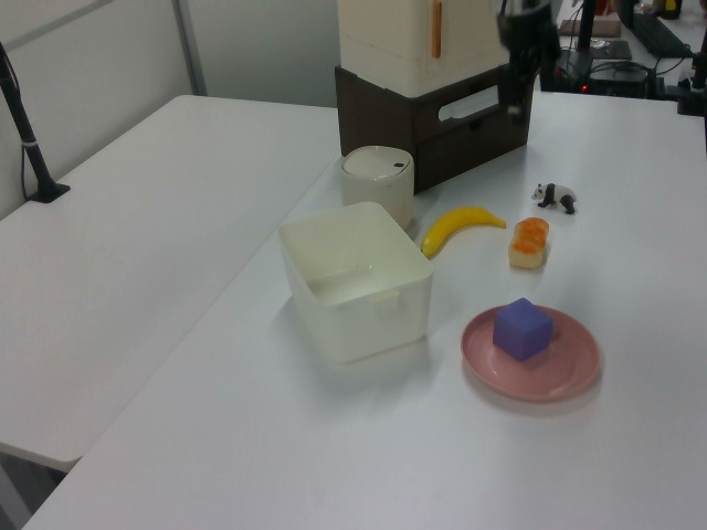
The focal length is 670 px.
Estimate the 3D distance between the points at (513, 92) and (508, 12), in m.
0.107
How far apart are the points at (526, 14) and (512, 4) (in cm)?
4.0
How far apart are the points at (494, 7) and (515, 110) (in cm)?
15.3
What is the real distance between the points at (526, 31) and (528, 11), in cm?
2.6
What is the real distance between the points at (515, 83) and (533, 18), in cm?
8.8
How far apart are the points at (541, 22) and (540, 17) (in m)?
0.008
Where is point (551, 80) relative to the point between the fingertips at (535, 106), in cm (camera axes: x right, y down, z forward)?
2.6, -4.1, 0.1
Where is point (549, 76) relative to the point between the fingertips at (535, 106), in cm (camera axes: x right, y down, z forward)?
2.2, -4.6, -0.1
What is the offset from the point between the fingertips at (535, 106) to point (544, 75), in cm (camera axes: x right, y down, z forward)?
1.5, -4.9, 0.4
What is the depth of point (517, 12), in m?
0.914
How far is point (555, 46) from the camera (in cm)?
101.7
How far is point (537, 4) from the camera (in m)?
0.894
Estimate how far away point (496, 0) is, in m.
0.909
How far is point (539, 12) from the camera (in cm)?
91.3
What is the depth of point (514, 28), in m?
0.926
